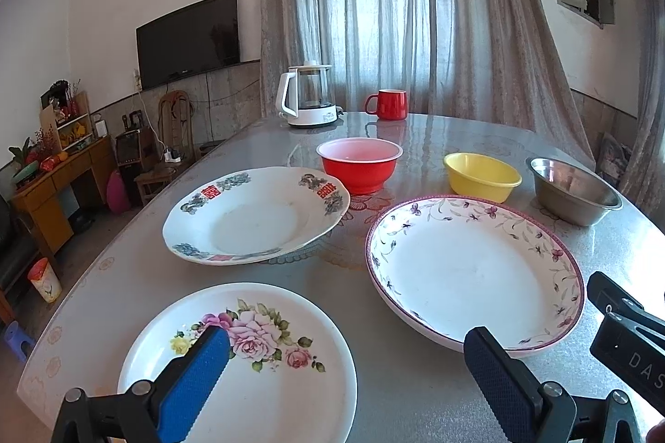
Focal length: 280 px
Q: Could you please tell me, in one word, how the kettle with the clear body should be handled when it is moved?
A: Gently
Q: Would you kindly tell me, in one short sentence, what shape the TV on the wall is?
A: The TV is rectangular.
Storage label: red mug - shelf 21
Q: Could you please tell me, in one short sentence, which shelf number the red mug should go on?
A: The red mug should go on shelf 21.
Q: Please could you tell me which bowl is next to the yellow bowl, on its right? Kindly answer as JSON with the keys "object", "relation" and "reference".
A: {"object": "silver metal bowl", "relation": "next to", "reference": "yellow bowl"}
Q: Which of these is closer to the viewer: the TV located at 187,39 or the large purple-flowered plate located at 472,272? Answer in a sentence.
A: The closer one is the large purple-flowered plate.
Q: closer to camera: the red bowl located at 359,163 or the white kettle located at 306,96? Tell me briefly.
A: the red bowl
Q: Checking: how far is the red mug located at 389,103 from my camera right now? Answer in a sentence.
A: It's 70.7 centimetres away.
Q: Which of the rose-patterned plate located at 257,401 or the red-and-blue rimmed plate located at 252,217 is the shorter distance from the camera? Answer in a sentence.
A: The closer one is the rose-patterned plate.
